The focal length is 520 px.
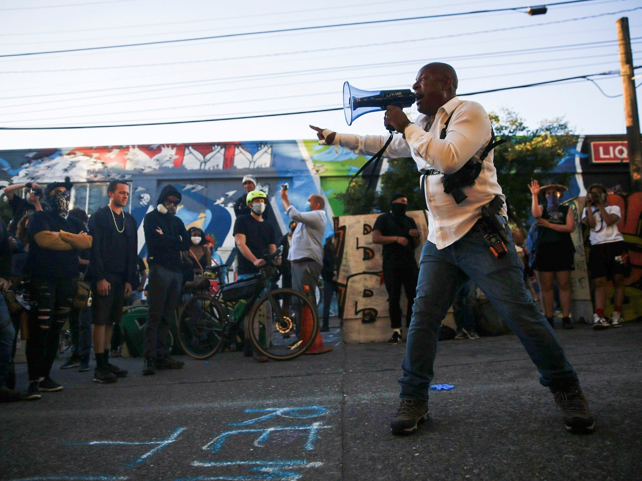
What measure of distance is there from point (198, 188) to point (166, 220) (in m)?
11.7

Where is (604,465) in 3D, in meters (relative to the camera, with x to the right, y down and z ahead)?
(1.14, 0.90, 2.05)

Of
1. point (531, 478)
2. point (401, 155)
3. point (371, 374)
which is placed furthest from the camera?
point (371, 374)

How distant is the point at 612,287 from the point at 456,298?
2222mm

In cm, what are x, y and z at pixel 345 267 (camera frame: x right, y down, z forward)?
(35, 37, 722)

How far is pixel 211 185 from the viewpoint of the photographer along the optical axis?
17169 millimetres

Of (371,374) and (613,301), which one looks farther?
(613,301)

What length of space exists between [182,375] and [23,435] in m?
2.10

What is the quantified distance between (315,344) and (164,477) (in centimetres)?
393

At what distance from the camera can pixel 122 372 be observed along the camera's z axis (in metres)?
5.33

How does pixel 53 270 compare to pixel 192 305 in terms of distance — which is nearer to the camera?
pixel 53 270

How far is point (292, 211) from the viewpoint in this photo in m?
6.18

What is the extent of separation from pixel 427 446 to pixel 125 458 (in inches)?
60.0

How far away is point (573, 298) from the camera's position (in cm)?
751

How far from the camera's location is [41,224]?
477 cm

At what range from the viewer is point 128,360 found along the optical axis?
6920 millimetres

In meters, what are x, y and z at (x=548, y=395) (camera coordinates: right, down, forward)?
(1.42, 0.97, 3.19)

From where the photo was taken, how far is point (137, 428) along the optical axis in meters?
3.21

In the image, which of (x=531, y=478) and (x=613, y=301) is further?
(x=613, y=301)

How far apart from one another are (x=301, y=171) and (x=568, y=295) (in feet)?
37.6

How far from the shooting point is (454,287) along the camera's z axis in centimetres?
285

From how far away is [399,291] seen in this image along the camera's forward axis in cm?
673

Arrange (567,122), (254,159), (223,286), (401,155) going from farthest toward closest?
(254,159), (567,122), (223,286), (401,155)
